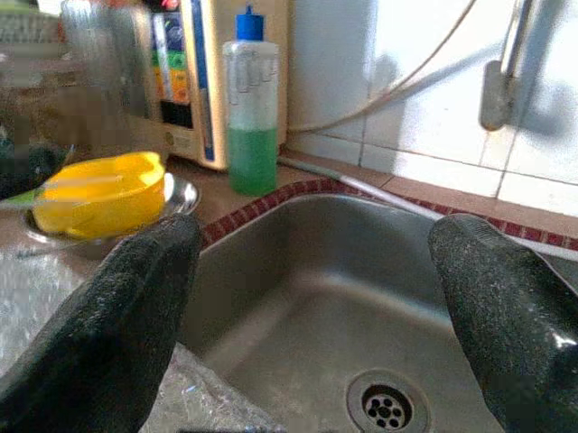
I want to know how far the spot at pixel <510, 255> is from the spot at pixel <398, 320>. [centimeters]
42.3

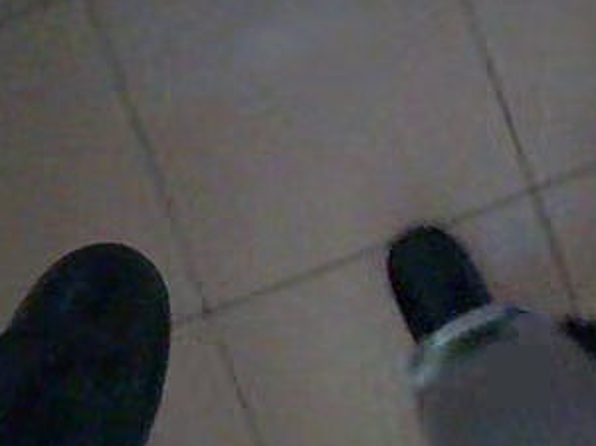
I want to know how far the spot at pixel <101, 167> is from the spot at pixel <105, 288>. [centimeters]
61.4

